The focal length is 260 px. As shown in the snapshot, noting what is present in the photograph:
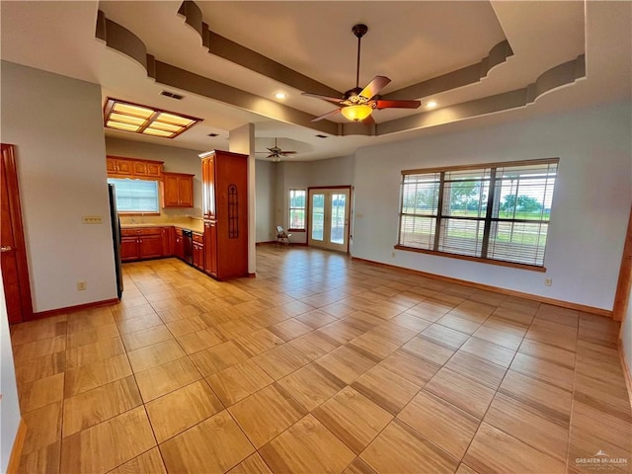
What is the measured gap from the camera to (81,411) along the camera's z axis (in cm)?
181

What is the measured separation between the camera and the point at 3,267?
2.94 meters

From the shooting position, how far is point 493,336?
3018 mm

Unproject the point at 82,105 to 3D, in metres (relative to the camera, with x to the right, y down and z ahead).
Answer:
(-2.84, -1.60, 3.17)

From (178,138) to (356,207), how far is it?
460 cm

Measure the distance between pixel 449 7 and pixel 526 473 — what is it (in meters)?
3.51

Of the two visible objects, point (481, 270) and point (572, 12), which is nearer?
point (572, 12)

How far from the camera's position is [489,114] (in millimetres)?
3893

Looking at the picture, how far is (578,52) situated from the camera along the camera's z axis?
8.85 ft

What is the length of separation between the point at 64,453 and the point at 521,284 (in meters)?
5.63

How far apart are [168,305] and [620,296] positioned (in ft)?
20.3

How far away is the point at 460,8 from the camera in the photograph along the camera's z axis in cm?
235

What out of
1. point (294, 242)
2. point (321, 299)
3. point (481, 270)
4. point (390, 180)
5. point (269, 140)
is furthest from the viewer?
point (294, 242)

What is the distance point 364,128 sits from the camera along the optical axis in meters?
5.29

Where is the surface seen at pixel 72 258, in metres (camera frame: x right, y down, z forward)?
(-3.07, 0.27, 3.29)

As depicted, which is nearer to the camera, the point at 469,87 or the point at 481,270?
the point at 469,87

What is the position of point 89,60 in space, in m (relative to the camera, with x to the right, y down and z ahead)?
(-2.32, -1.80, 2.66)

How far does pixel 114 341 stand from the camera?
2.71m

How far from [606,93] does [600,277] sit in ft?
7.94

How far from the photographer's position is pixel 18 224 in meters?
2.93

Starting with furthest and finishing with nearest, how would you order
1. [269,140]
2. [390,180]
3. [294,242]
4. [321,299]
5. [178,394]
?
[294,242] > [269,140] > [390,180] > [321,299] > [178,394]

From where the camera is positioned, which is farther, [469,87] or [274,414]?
[469,87]

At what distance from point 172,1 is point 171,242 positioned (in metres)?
5.53
